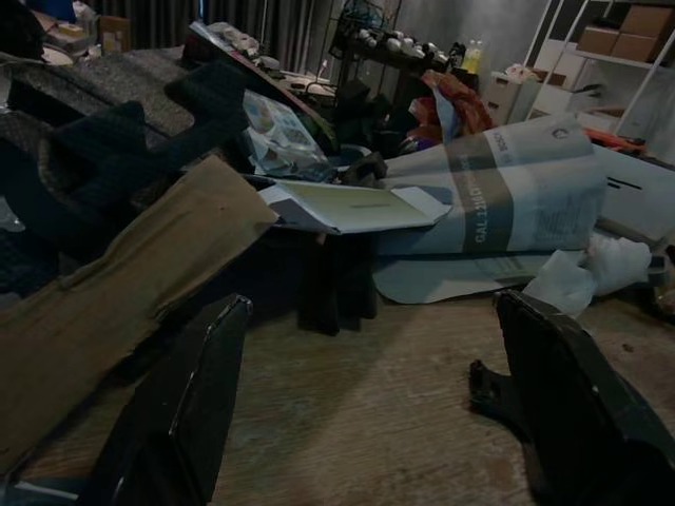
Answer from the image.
Please tell me the depth of the spot at pixel 470,149 as seen from the camera. Report lengths in centimetres. Digits only.
=> 36.5
So how far away from us is the spot at pixel 123,172 in this picture, in centimetres? Digits only.
=> 17.1
Depth estimate for the spot at pixel 52,221, please. Report lengths in centimetres. Digits only.
=> 15.0
Which one is more distant from the lens: the spot at pixel 69,391 or the spot at pixel 254,346?
=> spot at pixel 254,346
Depth ordering question: the spot at pixel 445,320 in front of the spot at pixel 322,436 relative to the camera? Yes or no?
=> No.
what is distance between the spot at pixel 69,391 and the spot at pixel 254,346
Report lengths in centimetres. Digits only.
=> 8.2
